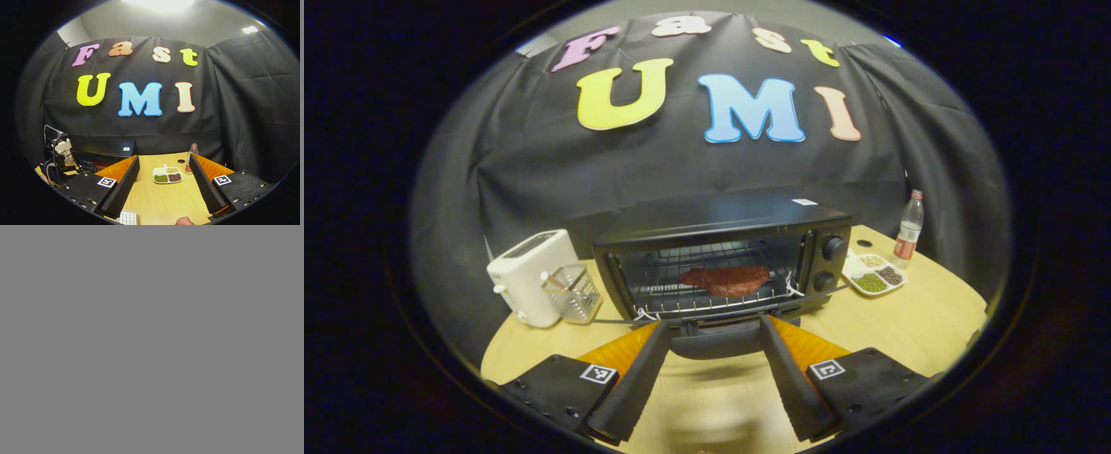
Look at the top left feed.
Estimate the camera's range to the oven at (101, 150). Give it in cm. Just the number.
40.2
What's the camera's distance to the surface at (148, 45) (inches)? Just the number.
31.5
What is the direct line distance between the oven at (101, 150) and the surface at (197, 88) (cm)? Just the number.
89.2
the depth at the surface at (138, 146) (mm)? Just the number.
730
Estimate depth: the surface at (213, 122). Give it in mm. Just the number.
783
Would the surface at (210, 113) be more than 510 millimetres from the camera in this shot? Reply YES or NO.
YES
